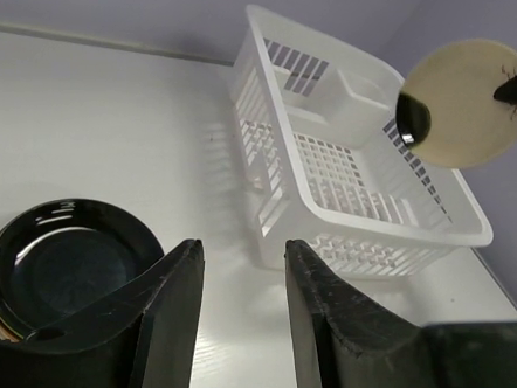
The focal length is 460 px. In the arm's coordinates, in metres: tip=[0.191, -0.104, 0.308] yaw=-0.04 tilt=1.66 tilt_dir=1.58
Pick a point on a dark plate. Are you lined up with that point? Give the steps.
Dark plate: pixel (68, 251)
Spot straight below the gripper: below the picture
Offset right in the picture ≈ -0.055 m
Offset up in the picture ≈ 0.166 m
Picture right, in the arm's axes = (cos(yaw), sin(yaw)) = (cos(-0.04), sin(-0.04)) = (0.999, -0.040)
Picture up, in the arm's axes = (-sin(yaw), cos(yaw)) = (0.040, 0.999)
Move = offset right · picture right + offset up · picture up = -0.055 · (0.999, -0.040) + 0.166 · (0.040, 0.999) = (-0.048, 0.168) m
Goal = tip + move = (0.191, -0.104) + (-0.048, 0.168) = (0.143, 0.064) m
Distance to move = √((-0.048)² + 0.168²) = 0.175 m
Lined up (within 0.02 m)? 0.175 ≥ 0.02, so no
